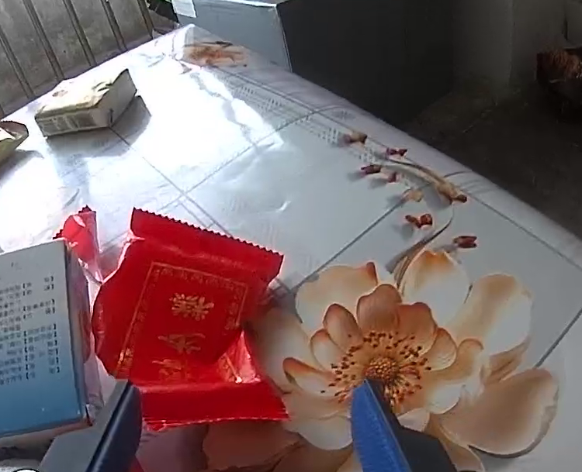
### Can you tell how far the spot at pixel (x=171, y=22) is from the camera, in centimeters? Number only.
193.4

### Can you tell how far the spot at pixel (x=450, y=348) is from the camera, in centimeters? Number only.
17.0

### Can you tell how far the spot at pixel (x=524, y=215) is from the camera, in centimeters? Number only.
21.4

### Can you tell how far the spot at pixel (x=431, y=170) is from the camera, in centimeters? Number only.
24.4

